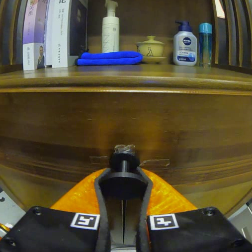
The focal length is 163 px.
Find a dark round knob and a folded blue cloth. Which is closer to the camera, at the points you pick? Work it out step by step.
Dark round knob: pixel (124, 163), depth ≈ 14.5 cm
Folded blue cloth: pixel (109, 58), depth ≈ 33.0 cm
Depths: 14.5 < 33.0
Closer: dark round knob
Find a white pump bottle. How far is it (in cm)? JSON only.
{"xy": [110, 27], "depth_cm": 35.4}
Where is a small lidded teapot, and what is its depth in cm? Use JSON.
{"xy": [150, 48], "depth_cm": 37.9}
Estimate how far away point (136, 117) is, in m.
0.152
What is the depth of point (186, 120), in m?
0.151
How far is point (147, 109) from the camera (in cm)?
14.9
